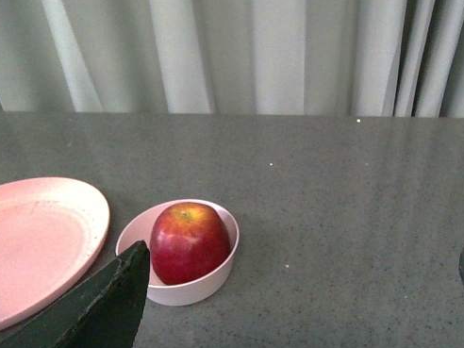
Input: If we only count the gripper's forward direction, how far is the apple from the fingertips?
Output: 7.6 in.
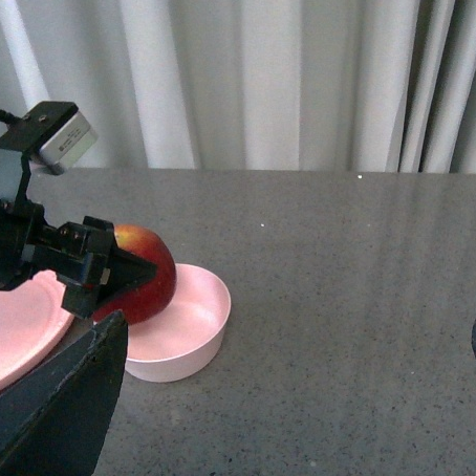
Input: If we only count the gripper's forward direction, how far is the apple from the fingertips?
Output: 7.6 in.
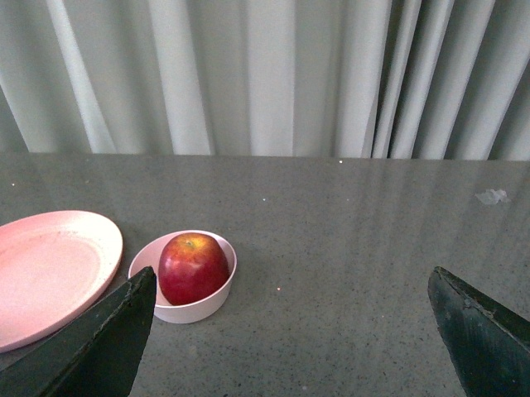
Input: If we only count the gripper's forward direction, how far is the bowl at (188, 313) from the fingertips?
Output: 6.6 in.
